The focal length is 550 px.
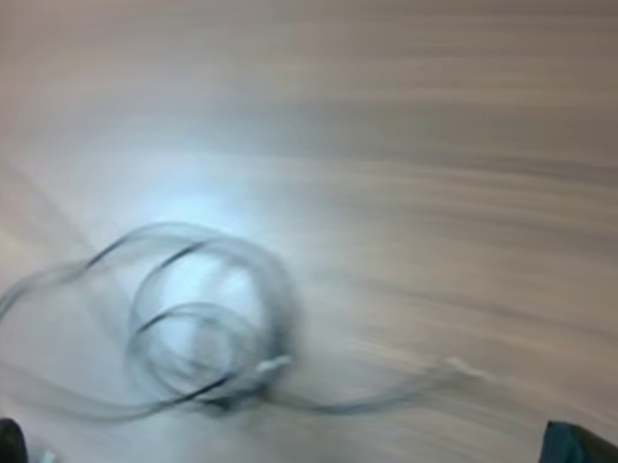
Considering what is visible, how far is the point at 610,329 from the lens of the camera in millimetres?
337

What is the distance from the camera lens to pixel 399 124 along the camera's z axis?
439 millimetres

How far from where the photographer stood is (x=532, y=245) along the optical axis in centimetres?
37.1

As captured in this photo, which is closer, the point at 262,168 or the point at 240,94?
the point at 262,168

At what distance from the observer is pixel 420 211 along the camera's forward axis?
16.07 inches

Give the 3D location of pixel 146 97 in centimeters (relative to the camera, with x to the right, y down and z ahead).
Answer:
(-16.6, -13.7, 56.0)

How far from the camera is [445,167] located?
1.354 ft

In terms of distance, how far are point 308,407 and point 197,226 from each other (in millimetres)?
186

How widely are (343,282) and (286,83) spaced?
196 millimetres

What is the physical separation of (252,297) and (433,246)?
0.15m

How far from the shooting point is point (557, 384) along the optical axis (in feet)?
1.11

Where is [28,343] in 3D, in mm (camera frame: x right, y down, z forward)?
(-267, 107, 510)

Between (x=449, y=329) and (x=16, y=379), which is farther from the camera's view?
(x=16, y=379)

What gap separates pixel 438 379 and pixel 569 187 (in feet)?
0.51

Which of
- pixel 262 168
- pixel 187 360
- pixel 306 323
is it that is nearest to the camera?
pixel 306 323

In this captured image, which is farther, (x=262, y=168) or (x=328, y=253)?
(x=262, y=168)

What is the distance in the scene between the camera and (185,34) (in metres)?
0.57

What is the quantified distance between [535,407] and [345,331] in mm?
133

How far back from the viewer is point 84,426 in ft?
1.49

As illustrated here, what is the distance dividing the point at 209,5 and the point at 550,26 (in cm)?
33.0

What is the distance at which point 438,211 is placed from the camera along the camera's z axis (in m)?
0.40

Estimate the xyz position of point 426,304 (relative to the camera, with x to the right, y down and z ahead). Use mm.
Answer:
(82, 51, 384)

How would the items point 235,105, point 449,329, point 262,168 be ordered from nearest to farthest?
point 449,329 → point 262,168 → point 235,105
